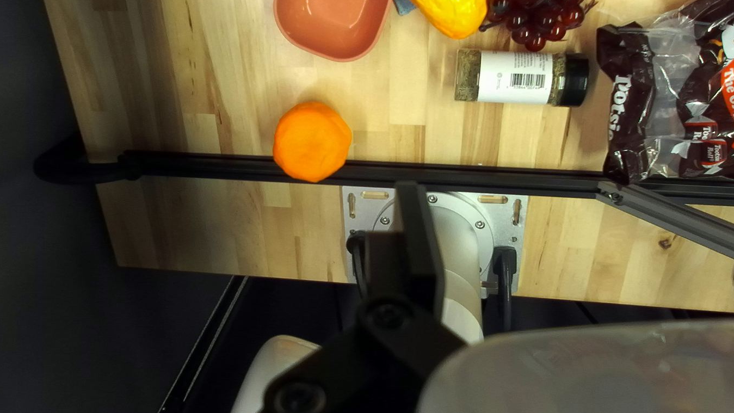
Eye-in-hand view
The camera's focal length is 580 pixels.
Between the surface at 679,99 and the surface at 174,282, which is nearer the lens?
the surface at 679,99
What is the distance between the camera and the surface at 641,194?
51.8 cm
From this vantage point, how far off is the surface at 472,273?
49.1 cm
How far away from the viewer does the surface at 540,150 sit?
55.3 cm
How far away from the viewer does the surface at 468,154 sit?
56.5 cm
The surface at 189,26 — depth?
54.0 cm
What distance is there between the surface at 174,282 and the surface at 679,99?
72.7 cm
